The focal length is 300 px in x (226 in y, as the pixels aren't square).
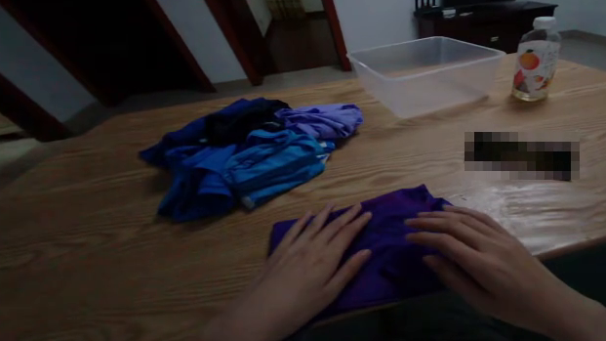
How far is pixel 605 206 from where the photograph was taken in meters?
0.328

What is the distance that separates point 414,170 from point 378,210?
0.427 ft

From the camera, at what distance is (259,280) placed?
35.4 centimetres

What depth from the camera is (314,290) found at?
1.084 ft

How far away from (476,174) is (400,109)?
0.956ft

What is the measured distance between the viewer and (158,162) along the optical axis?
73.0 cm

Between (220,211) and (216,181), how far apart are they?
6.4 centimetres

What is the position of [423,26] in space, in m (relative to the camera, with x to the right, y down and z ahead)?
(0.978, -1.611, 2.158)

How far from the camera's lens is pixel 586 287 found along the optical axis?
525 mm

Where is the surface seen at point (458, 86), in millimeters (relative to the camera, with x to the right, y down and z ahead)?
(402, -288, 686)

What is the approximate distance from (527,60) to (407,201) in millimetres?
478

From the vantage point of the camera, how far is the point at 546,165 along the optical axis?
0.367 meters

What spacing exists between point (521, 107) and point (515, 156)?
20.1 centimetres

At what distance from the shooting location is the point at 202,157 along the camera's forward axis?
54.6cm

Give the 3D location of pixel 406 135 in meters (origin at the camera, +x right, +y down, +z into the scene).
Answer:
(0.204, -0.089, 0.571)

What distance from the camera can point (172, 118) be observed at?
0.893m

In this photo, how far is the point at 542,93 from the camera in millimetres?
533
